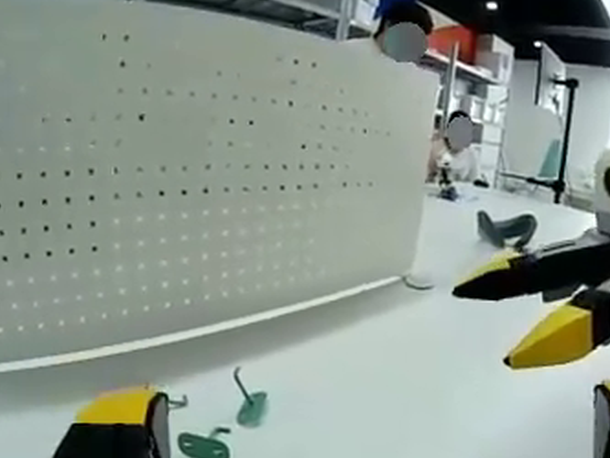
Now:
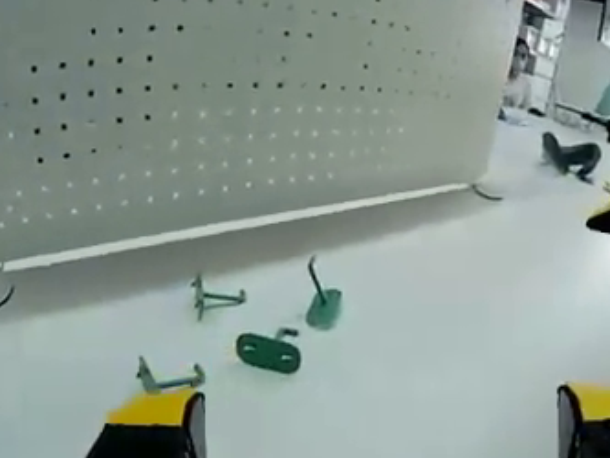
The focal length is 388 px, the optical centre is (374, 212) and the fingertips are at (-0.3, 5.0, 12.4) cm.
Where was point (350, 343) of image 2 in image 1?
[279, 438]
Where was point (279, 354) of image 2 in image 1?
[212, 450]
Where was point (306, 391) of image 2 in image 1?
out of view
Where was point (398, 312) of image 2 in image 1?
[319, 409]
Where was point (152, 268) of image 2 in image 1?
[108, 374]
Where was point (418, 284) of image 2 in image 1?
[339, 382]
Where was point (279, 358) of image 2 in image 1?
[212, 453]
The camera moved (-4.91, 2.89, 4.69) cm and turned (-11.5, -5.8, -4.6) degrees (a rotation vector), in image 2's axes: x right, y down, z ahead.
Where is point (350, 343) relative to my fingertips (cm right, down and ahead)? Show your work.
Match in image 1: (279, 438)
Lens distortion: too large to triangulate
Depth by eye ≈ 27.9 cm
Right of the camera ≈ -1.8 cm
Down from the camera ≈ 9.8 cm
Offset = (right, down, depth) − fingertips = (-1.8, 9.8, 27.9) − (-0.3, 5.0, 12.4) = (-1.5, 4.8, 15.5) cm
Would the fingertips close on that exact spot? no
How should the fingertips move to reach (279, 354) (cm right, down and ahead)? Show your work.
Match in image 1: (212, 450)
Lens distortion: too large to triangulate
Depth by eye ≈ 23.6 cm
Right of the camera ≈ -6.2 cm
Down from the camera ≈ 9.2 cm
Offset = (right, down, depth) − fingertips = (-6.2, 9.2, 23.6) − (-0.3, 5.0, 12.4) = (-5.9, 4.2, 11.2) cm
Would the fingertips close on that exact spot? no
